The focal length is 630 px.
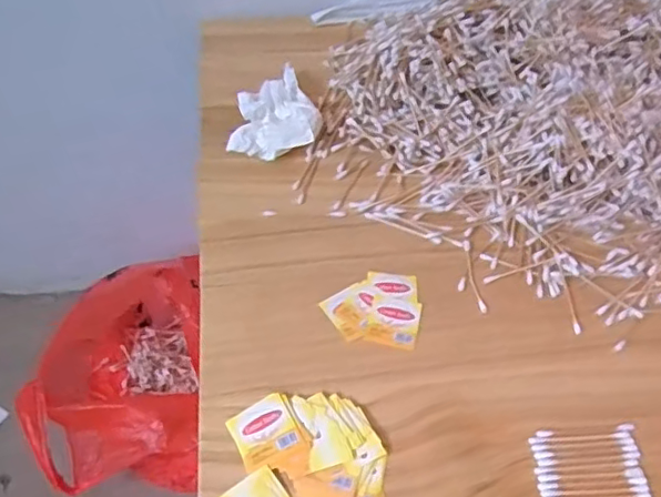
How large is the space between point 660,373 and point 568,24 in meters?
0.359

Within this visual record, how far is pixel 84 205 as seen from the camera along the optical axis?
128.5 cm

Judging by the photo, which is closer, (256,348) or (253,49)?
(256,348)

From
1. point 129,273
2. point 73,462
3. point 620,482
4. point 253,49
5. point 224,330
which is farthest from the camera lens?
point 129,273

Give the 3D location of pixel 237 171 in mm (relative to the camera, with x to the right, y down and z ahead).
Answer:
(-85, -71, 581)

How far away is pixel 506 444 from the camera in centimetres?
43.4

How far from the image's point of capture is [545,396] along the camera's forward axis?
0.457 metres

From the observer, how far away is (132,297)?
0.927 meters

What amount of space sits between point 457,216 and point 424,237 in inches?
1.53

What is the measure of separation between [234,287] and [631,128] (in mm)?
376

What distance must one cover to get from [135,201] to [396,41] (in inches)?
33.57

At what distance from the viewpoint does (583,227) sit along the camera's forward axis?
56.1cm

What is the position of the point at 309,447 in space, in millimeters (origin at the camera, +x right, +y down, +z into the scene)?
(-14, 133, 423)

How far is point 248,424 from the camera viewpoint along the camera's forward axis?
17.15 inches

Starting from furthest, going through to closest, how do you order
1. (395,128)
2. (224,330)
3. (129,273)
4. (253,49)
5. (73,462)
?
(129,273), (73,462), (253,49), (395,128), (224,330)

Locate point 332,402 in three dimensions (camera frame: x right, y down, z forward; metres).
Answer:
(0.001, 0.108, 0.445)

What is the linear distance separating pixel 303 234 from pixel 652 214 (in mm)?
308

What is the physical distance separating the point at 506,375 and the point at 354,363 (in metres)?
0.112

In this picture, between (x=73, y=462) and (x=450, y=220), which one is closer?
(x=450, y=220)

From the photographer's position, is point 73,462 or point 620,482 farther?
point 73,462

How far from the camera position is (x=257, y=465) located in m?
0.418

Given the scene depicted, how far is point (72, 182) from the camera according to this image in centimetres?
128.3

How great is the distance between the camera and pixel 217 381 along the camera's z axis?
0.456 meters
